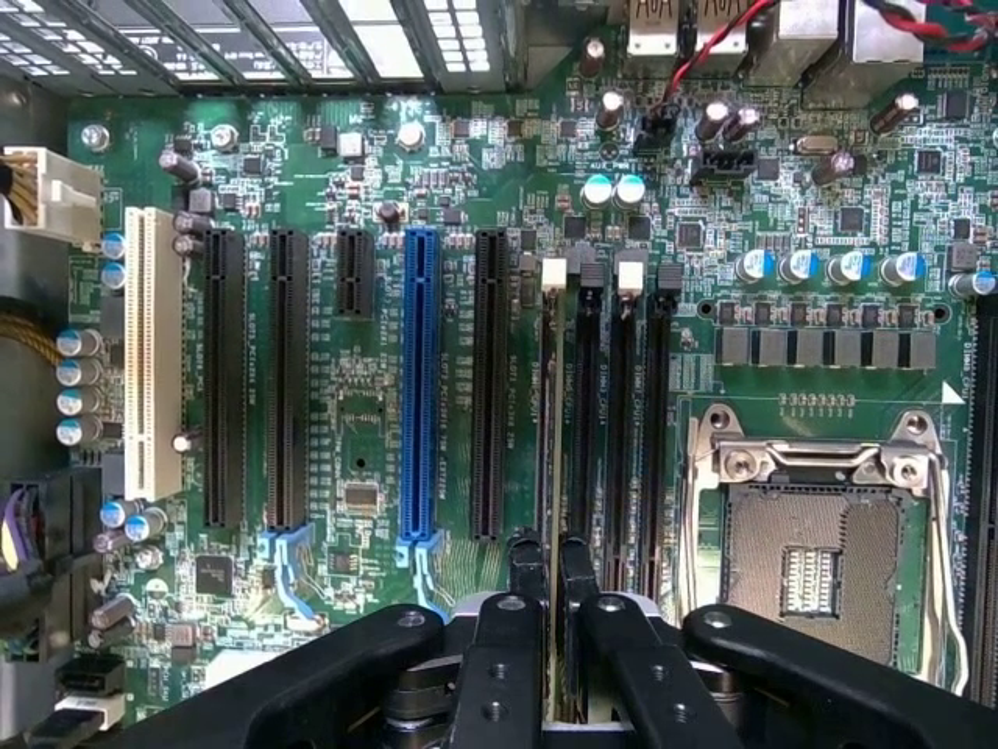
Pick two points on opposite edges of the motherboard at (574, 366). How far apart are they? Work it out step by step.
Actual size ≈ 26.6 cm
Endpoints: (78, 385), (974, 352)
Apparent size = √((974 − 78)² + (385 − 352)²) = 897 px
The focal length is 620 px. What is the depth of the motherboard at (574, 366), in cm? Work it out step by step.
Distance = focal length × actual size / apparent size = 620 × 26.6 / 897 = 18.4 cm
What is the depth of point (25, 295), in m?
0.19
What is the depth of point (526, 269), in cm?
18.2
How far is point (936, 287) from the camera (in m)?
0.17
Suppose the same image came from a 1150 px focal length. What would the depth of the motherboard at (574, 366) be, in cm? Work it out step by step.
Distance = focal length × actual size / apparent size = 1150 × 26.6 / 897 = 34.1 cm
